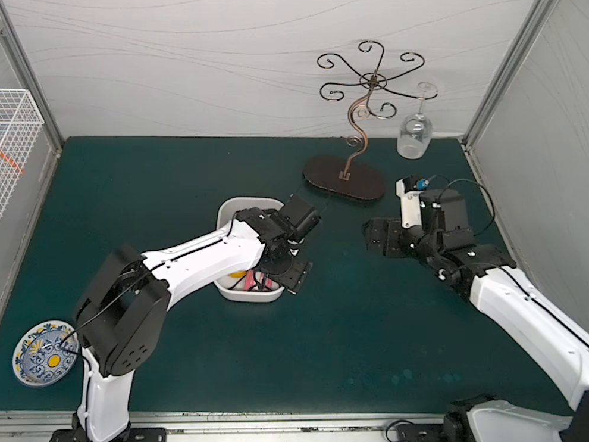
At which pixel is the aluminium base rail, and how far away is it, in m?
(429, 440), 0.752 m
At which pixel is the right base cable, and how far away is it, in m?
(406, 420), 0.752 m
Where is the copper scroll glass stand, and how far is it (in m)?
(329, 174), 1.136 m
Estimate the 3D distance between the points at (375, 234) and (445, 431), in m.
0.327
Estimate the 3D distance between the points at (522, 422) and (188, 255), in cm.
47.7
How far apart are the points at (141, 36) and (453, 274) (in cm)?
82.4
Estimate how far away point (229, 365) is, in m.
0.842
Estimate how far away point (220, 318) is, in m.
0.922
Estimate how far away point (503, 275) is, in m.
0.557
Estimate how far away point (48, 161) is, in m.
1.225
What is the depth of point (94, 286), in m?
0.510
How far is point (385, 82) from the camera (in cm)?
90.5
